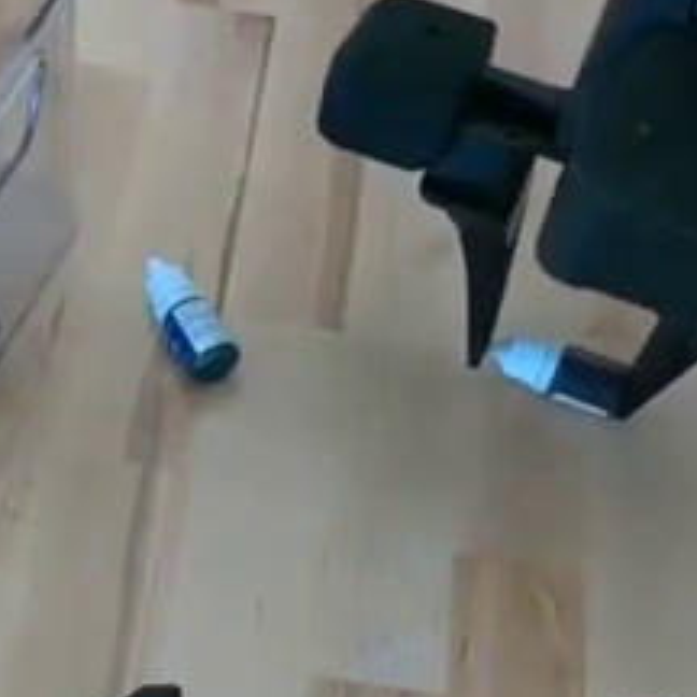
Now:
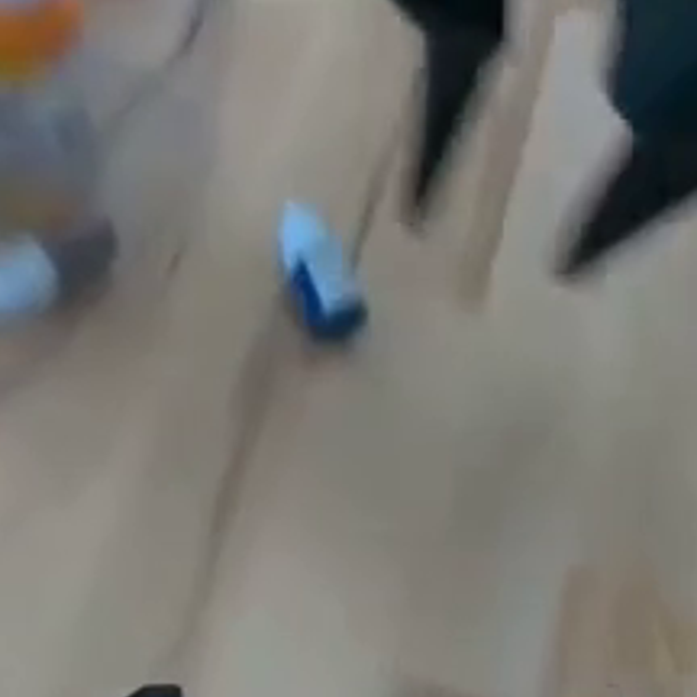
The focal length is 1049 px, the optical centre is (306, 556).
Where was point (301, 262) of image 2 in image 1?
[169, 312]
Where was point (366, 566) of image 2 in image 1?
[271, 584]
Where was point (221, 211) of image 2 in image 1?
[88, 276]
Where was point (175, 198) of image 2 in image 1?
[44, 271]
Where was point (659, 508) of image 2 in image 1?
[530, 485]
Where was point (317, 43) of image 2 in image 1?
[155, 102]
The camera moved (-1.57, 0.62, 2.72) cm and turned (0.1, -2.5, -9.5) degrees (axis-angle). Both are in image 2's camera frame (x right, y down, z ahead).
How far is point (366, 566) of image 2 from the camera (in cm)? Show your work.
Same point in image 1: (271, 584)
Lens distortion: small
With the camera's turn undone = (271, 584) rotated by (-0.1, 2.5, 9.5) degrees = (312, 583)
Shift in x = 312 - 366 = -54 px
Pixels from centre = 312 - 306 = 6 px
Depth = (focal length * move right - pixels from centre * move ahead) / shift = (1049 * (-1.57) - 6 * 2.72) / (-54) = (-1646.93 - 16.32) / (-54) = -1663.25 / (-54) = 30.8 cm
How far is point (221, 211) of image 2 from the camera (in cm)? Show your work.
Same point in image 1: (88, 276)
Lens distortion: small
With the camera's turn undone = (88, 276) rotated by (-0.1, 2.5, 9.5) degrees = (184, 252)
Shift in y = 252 - 211 = 41 px
Pixels from centre = 252 - 556 = -304 px
Depth = (focal length * move down - pixels from centre * move ahead) / shift = (1049 * 0.62 - (-304) * 2.72) / 41 = (650.38 - (-826.88)) / 41 = 1477.26 / 41 = 36.0 cm
